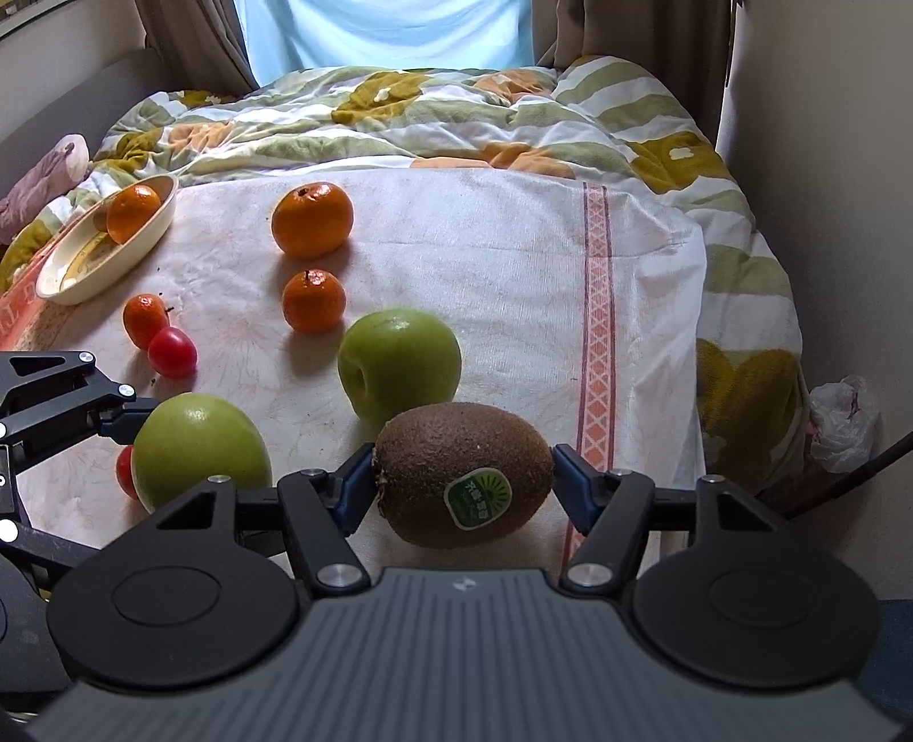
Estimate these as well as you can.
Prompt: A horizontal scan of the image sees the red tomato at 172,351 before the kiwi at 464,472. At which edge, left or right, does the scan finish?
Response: Right

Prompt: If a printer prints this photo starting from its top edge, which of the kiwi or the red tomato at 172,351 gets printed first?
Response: The red tomato

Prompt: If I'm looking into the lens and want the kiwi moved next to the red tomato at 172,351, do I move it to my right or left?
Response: Right

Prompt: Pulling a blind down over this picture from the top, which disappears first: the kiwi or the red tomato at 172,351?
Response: The red tomato

